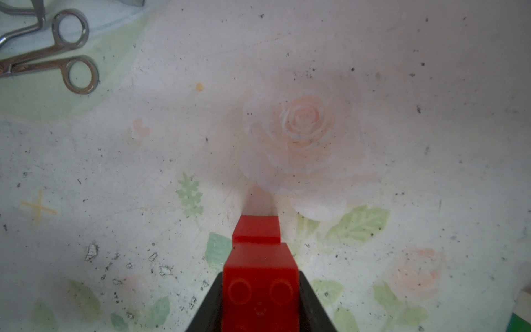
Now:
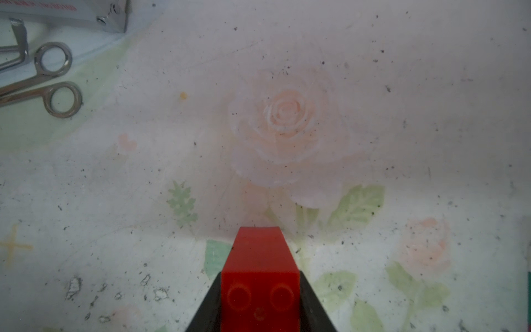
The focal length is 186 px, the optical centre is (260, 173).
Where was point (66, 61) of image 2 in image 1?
[83, 32]
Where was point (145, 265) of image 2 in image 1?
[153, 244]
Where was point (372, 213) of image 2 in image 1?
[372, 234]
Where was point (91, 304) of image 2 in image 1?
[106, 268]
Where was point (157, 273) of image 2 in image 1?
[163, 252]
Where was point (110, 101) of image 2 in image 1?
[126, 82]
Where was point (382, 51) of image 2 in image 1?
[423, 63]
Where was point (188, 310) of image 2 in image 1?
[188, 287]
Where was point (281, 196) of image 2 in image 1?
[284, 203]
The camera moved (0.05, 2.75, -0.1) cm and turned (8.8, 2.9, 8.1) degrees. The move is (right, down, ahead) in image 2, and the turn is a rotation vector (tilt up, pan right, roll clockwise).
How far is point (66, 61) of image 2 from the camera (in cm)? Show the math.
In image 1: (83, 32)
Lens distortion: small, but non-square pixels can throw off triangulation
Estimated depth ≈ 15.7 cm
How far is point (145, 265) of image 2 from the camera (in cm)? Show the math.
In image 1: (153, 244)
Lens distortion: small, but non-square pixels can throw off triangulation
Estimated depth ≈ 15.0 cm
